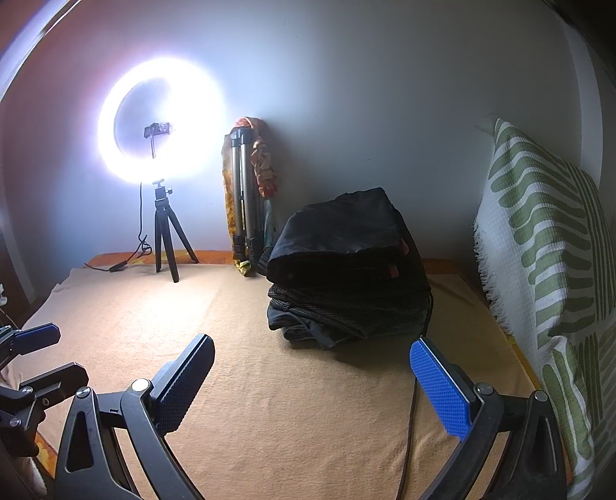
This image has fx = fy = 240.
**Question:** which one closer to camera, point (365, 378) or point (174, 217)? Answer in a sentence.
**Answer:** Measured from the camera, the closer of point (365, 378) and point (174, 217) is point (365, 378).

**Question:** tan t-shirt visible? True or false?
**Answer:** False

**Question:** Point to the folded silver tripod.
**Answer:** (242, 200)

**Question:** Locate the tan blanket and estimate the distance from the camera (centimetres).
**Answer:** (289, 384), 30.1 cm

